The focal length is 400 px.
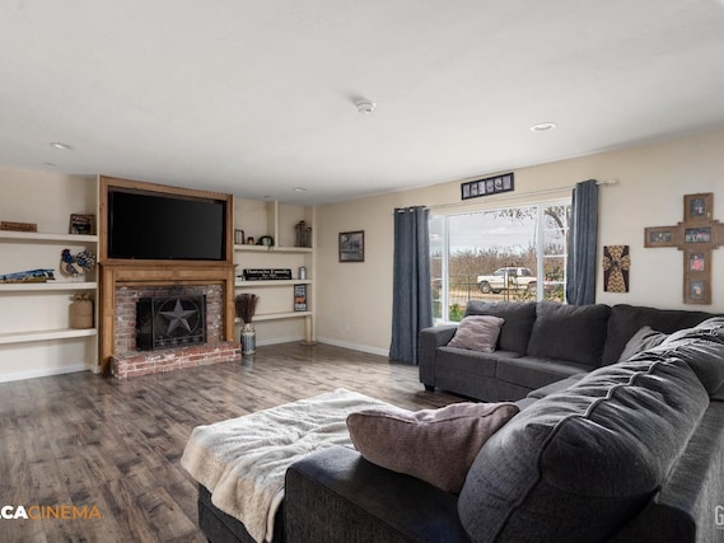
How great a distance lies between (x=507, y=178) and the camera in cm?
444

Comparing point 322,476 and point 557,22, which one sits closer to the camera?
point 322,476

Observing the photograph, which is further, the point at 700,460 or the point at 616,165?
the point at 616,165

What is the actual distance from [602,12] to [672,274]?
2579 mm

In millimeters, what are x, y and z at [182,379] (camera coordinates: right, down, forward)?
(-1999, 1205, 4462)

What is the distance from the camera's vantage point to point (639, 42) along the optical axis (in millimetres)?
1946

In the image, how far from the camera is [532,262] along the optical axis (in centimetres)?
440

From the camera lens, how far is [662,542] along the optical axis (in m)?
0.70

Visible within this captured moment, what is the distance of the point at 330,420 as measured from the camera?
1.90 metres

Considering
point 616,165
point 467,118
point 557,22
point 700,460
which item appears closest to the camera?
point 700,460

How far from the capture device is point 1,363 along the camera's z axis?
14.3 ft

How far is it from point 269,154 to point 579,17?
2772mm

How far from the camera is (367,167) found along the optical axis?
4329mm

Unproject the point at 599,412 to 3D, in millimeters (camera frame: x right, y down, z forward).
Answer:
(494, 294, 843)

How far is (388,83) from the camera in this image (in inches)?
93.5

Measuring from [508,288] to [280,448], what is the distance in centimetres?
364

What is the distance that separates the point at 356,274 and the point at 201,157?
2.93 metres

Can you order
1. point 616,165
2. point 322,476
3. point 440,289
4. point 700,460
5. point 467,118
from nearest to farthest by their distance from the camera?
point 700,460
point 322,476
point 467,118
point 616,165
point 440,289

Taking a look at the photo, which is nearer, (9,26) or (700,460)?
(700,460)

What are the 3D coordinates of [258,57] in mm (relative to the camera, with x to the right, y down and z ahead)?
(-535, -1109, 2084)

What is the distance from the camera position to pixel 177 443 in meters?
2.86

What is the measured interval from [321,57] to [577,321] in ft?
9.82

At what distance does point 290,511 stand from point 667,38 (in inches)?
101
